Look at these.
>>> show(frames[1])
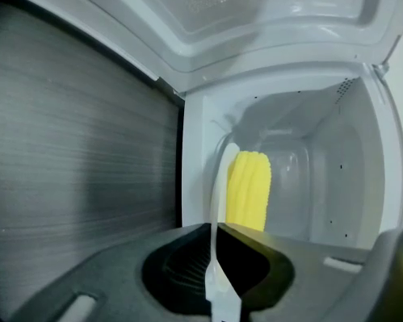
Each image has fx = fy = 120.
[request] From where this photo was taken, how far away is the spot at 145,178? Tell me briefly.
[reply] It's about 11.6 cm away.
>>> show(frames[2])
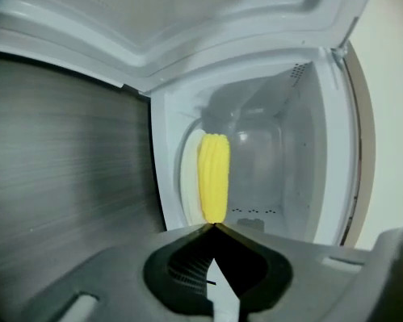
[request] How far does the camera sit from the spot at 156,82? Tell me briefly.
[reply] Depth: 13.8 cm.
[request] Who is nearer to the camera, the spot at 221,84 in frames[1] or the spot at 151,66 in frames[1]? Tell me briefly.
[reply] The spot at 151,66 in frames[1] is closer to the camera.
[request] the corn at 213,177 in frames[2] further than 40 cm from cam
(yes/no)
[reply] no
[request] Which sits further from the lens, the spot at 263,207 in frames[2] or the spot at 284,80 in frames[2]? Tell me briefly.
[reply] The spot at 263,207 in frames[2] is further away.
